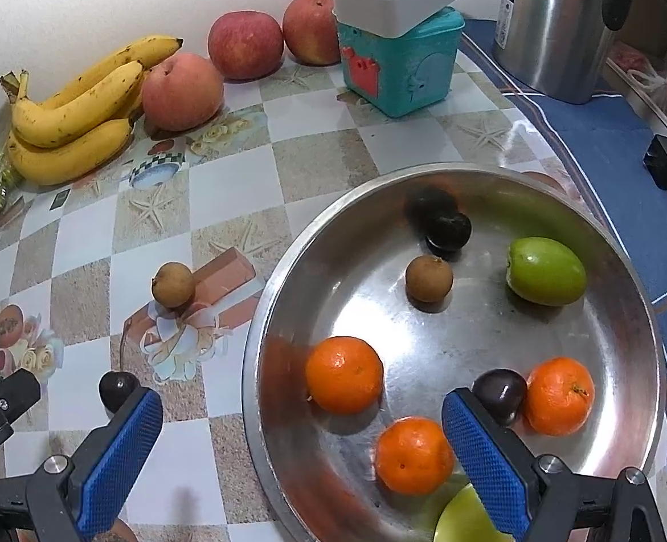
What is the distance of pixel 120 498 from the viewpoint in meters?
0.064

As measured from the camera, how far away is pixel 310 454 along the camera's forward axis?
14.9 centimetres

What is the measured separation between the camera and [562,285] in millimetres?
159

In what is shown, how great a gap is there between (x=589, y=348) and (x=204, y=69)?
33.7cm

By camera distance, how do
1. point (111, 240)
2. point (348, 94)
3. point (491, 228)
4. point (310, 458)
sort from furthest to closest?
point (348, 94)
point (111, 240)
point (491, 228)
point (310, 458)

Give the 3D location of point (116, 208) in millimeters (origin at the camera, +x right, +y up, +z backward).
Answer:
(-169, 52, -234)

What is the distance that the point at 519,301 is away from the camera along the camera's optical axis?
18.4 centimetres

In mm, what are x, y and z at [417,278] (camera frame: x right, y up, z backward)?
(43, -4, -177)

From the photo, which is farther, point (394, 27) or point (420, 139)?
point (420, 139)

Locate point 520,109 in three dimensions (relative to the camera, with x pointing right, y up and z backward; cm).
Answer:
(17.0, 14.5, -25.7)

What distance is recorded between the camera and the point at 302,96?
27.6 centimetres

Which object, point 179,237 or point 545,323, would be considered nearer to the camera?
point 545,323

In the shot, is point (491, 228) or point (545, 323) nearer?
point (545, 323)

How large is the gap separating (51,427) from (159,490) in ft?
0.326

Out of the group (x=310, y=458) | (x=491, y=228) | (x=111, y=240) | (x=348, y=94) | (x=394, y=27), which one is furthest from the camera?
(x=348, y=94)

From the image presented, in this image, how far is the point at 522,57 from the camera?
26.3cm

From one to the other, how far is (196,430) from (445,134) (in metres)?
0.261

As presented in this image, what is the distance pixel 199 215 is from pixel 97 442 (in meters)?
0.180

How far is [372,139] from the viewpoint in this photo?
0.802 ft

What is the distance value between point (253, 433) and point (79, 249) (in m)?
0.205

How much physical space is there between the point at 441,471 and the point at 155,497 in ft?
0.503

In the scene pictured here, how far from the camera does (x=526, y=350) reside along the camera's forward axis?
17.1 cm

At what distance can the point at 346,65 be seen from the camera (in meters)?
0.249
